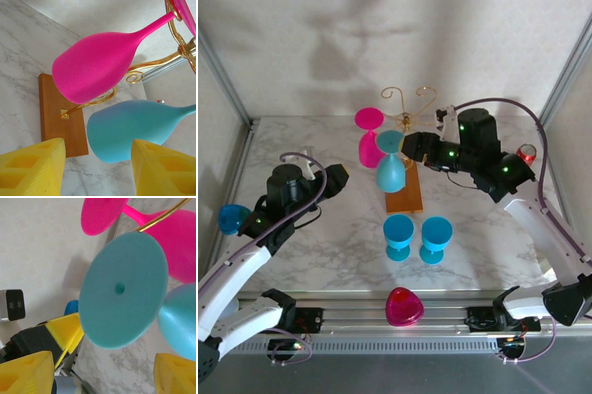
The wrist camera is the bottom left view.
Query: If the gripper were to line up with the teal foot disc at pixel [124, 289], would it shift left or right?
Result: right
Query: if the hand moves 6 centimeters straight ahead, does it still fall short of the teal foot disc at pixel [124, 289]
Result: no
